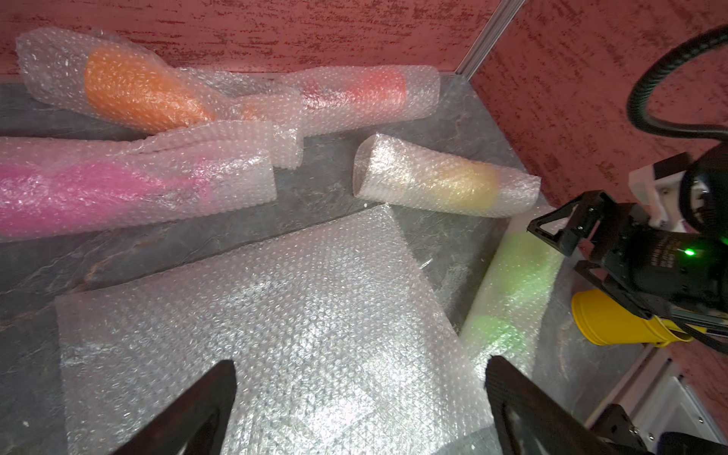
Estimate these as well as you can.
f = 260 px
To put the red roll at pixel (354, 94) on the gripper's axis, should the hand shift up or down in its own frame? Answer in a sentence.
To aim directly at the red roll at pixel (354, 94), the end effector must shift, in its own frame, up.
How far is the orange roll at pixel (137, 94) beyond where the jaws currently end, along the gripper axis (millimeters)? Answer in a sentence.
Along the gripper's pointing direction, the orange roll at pixel (137, 94) lies ahead of the fingertips by 271 millimeters.
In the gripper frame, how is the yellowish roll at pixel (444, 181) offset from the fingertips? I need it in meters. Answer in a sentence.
Measured from the fingertips in the end effector's frame, the yellowish roll at pixel (444, 181) lies 0.133 meters right, 0.037 meters down and 0.330 meters forward.
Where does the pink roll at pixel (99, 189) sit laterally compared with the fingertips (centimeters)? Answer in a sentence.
The left-right offset of the pink roll at pixel (99, 189) with respect to the end effector is 25.5 centimeters left.
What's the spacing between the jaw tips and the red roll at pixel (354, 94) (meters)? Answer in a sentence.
Measured at the fingertips, my distance to the red roll at pixel (354, 94) is 0.407 meters.
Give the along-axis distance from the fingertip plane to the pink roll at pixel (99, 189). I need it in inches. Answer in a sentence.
To be level with the pink roll at pixel (99, 189), the gripper must still advance 6.9 inches.
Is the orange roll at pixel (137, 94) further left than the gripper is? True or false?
True
